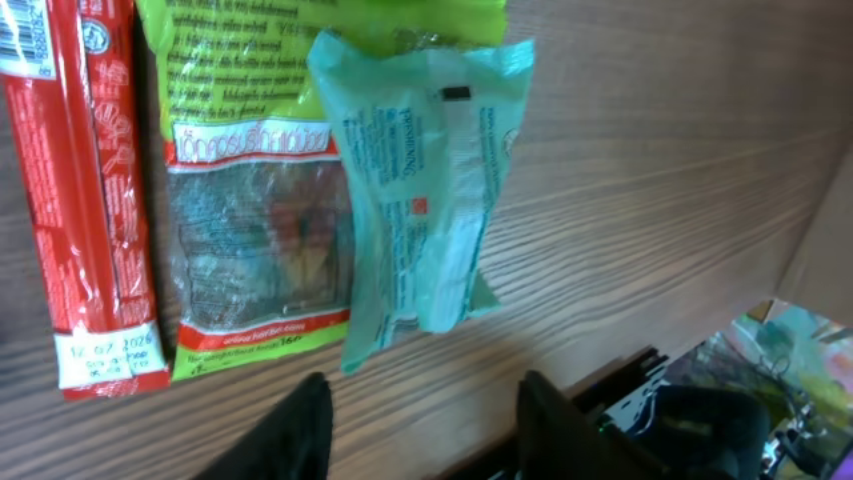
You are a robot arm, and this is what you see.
Question: Shift needed to aim at the white barcode label at (24, 27), excluding any forward motion? (in centimeters) Use a full sentence.
Answer: You point straight at the white barcode label at (24, 27) after moving 10.3 cm left and 7.3 cm up.

Question: Point the gripper at the green packet at (424, 107): going by the camera picture, up or down? Use a full sentence.
Answer: Seen from the hand camera, aiming at the green packet at (424, 107) calls for a shift up.

Question: Along the direction of approach, how far does the green packet at (424, 107) lie ahead of the tips? (in centimeters) Use a full sentence.
Answer: The fingertips would come level with the green packet at (424, 107) after a forward move of 7.0 cm.

Question: Compute the distance along the gripper's forward axis from the finger tips to the white barcode label at (24, 27). (in centimeters) Use a full sentence.
Answer: Along where the gripper points, the separation between its tips and the white barcode label at (24, 27) is 5.3 cm.

